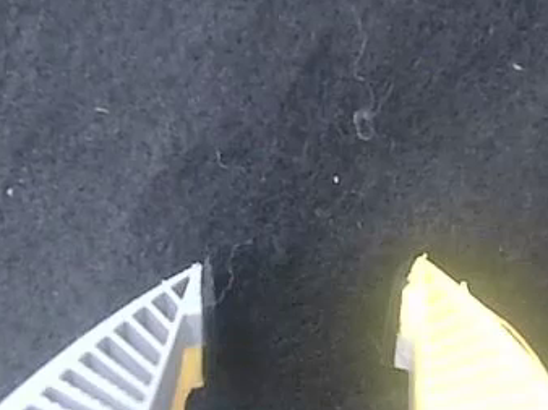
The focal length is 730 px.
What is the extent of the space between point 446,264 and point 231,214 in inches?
1.64

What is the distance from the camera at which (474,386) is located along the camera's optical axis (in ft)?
0.309

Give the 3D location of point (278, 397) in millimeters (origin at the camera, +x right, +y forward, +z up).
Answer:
(1, 139, -36)

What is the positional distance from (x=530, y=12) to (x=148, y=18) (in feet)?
0.237

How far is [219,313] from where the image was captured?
0.141 metres

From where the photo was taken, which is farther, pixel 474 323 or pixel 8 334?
pixel 8 334

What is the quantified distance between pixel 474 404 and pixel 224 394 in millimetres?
61

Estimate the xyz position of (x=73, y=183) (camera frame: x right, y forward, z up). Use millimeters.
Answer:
(-39, 144, 4)

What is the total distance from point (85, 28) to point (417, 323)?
0.281 ft

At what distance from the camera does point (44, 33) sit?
0.145 m

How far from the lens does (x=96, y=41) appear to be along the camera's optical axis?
14.4cm

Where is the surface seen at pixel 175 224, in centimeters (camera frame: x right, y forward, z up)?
(-1.9, 14.2, -0.4)

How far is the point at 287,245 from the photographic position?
0.139 m

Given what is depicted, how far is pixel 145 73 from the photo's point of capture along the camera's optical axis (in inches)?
5.61

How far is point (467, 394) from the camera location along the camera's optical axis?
0.093 m

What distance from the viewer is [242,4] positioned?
140 mm

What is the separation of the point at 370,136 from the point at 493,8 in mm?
33

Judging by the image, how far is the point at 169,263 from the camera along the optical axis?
5.58 inches
